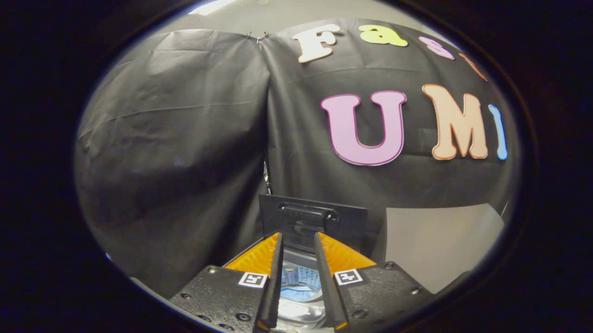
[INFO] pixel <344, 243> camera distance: 0.366 m
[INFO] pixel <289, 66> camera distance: 0.540 m
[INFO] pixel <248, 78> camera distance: 0.530 m
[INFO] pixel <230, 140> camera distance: 0.506 m
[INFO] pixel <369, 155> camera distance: 0.486 m
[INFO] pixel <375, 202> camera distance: 0.507 m
